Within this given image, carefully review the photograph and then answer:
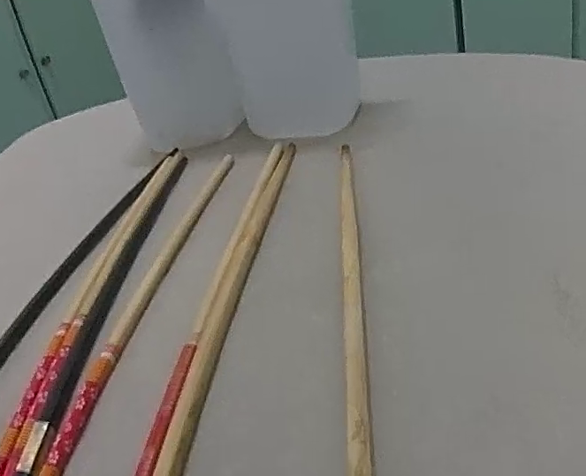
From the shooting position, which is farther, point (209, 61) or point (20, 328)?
point (209, 61)

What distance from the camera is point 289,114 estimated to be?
314 mm

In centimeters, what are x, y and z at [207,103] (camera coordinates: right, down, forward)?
(-5.4, -8.5, 33.2)

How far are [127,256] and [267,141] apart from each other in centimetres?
12.0

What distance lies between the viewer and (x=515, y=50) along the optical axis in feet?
4.98

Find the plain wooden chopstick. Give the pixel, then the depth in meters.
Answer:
(355, 325), 0.173 meters

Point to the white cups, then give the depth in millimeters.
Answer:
(265, 34), 286 millimeters

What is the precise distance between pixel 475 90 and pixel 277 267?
0.684 ft

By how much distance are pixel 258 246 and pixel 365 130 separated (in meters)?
0.12

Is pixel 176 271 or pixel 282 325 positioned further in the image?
pixel 176 271

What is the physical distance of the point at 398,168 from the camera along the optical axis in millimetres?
264

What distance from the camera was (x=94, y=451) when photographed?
15.7 cm

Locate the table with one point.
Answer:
[583, 334]

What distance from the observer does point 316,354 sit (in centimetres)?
17.0

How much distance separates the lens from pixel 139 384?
177 mm

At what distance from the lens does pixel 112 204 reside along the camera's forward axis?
31.0cm

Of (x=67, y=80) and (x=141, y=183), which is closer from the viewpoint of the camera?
(x=141, y=183)

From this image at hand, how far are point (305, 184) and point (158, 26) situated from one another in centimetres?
13.5

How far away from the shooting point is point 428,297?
0.18 m

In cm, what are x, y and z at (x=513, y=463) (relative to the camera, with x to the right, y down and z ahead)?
(5.6, 5.6, 12.0)
